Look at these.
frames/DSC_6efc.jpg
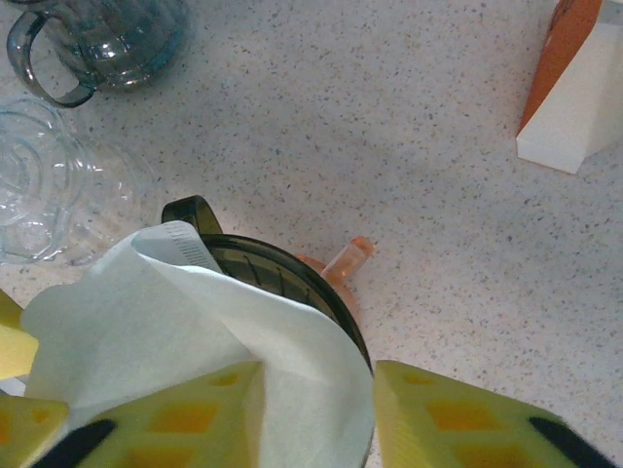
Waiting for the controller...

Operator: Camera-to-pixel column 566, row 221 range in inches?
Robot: 11.3 inches, roughly.
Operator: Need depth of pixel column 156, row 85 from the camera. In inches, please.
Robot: Maybe 12.3 inches.
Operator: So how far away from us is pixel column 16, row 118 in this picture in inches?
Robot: Pixel column 16, row 118 sits about 8.2 inches away.
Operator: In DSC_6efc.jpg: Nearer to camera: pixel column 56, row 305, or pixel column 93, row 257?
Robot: Pixel column 56, row 305.
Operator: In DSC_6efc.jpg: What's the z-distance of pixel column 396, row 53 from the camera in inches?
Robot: Depth: 12.1 inches.
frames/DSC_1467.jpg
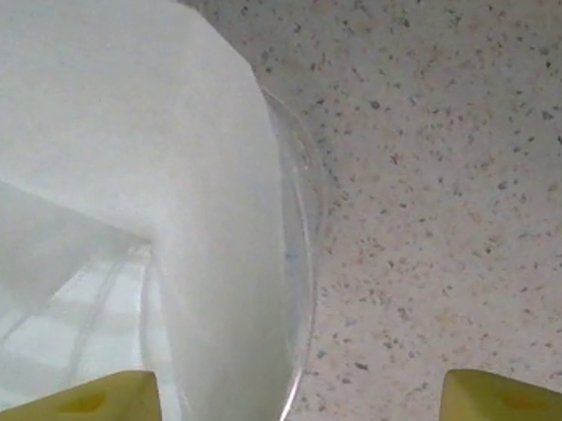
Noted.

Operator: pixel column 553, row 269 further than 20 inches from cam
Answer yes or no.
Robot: no
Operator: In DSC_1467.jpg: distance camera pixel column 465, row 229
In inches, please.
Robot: 10.5 inches from the camera.
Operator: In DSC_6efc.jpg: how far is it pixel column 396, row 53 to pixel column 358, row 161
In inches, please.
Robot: They're about 3.8 inches apart.
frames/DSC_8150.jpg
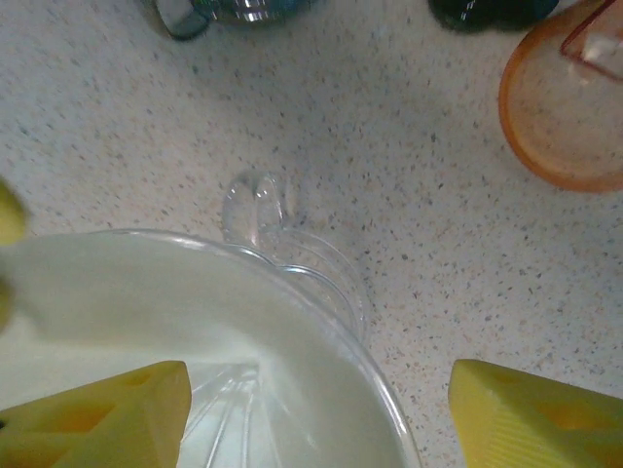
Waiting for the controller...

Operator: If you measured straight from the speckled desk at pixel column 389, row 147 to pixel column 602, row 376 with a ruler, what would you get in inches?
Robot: That's roughly 7.4 inches.
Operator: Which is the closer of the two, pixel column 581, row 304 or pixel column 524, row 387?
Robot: It's pixel column 524, row 387.
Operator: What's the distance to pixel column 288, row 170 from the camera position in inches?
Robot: The camera is 9.4 inches from pixel column 288, row 170.
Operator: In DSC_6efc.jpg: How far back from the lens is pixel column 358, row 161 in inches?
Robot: About 11.7 inches.
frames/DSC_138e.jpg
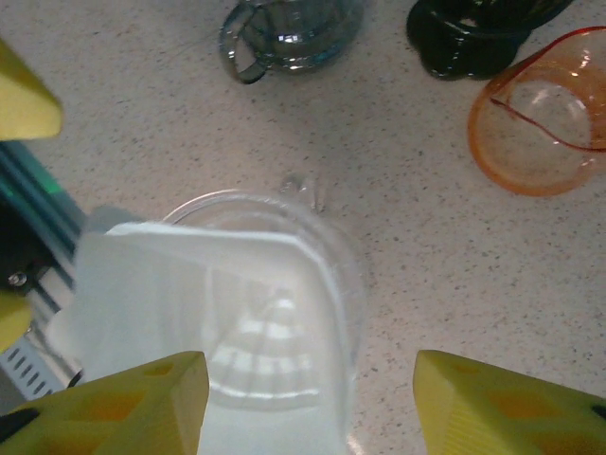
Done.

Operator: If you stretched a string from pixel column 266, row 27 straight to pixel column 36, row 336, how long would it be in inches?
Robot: About 14.3 inches apart.
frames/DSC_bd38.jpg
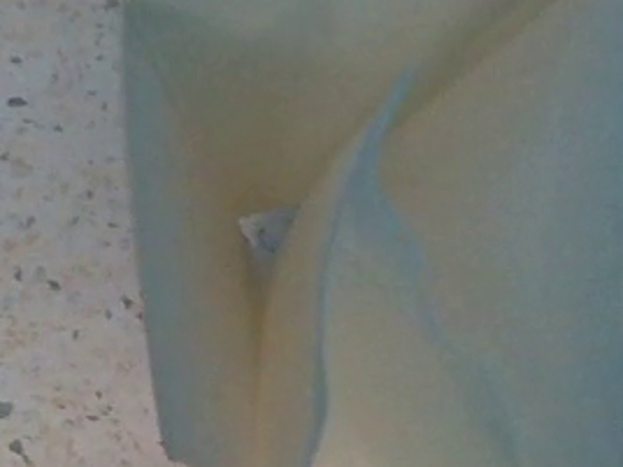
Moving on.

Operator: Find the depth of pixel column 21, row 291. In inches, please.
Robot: Its depth is about 7.7 inches.
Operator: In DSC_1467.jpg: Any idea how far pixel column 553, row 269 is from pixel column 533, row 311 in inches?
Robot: Looks like 0.8 inches.
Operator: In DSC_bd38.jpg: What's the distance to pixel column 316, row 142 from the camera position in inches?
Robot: I'd estimate 7.7 inches.
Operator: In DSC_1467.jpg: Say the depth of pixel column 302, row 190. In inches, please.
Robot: 10.6 inches, roughly.
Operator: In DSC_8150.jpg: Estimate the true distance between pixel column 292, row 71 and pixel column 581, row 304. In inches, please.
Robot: That's roughly 8.9 inches.
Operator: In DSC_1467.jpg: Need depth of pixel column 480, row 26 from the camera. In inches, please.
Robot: The camera is 10.2 inches from pixel column 480, row 26.
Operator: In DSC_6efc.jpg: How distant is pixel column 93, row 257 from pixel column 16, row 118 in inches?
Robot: Straight line: 4.8 inches.
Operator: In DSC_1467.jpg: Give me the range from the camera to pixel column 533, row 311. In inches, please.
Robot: 10.5 inches, roughly.
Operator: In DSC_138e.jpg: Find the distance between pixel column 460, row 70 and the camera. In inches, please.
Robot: Pixel column 460, row 70 sits about 11.7 inches away.
